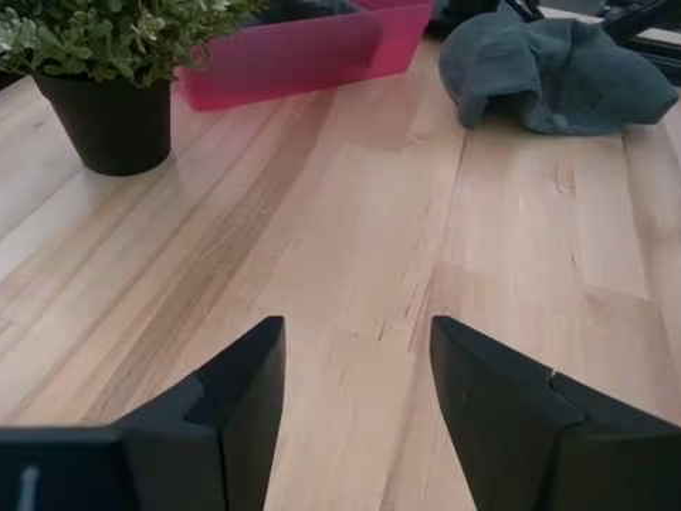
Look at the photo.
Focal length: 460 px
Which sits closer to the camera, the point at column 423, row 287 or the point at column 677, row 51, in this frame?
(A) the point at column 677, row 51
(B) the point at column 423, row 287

B

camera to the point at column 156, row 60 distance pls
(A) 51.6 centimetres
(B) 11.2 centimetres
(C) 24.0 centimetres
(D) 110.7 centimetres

C

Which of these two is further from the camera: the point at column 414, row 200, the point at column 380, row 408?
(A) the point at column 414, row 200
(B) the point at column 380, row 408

A

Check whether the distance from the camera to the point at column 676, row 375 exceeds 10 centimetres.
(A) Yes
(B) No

A

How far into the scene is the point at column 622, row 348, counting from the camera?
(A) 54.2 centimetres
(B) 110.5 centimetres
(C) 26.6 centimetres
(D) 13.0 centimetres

C

